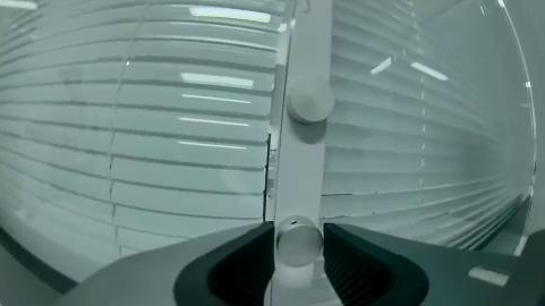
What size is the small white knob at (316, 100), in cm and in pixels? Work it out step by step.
Real size ≈ 2.9 cm
Opposite edges: (288, 100), (333, 100)
Apparent size = 333 - 288 = 45 px
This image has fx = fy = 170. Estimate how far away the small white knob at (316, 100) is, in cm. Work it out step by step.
Depth = focal length × real size / apparent size = 170 × 2.9 / 45 = 11.0 cm
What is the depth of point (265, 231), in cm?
8.9
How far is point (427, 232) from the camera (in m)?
0.19
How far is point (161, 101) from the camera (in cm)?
11.4
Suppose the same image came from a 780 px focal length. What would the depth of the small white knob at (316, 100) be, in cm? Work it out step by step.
Depth = focal length × real size / apparent size = 780 × 2.9 / 45 = 50.3 cm
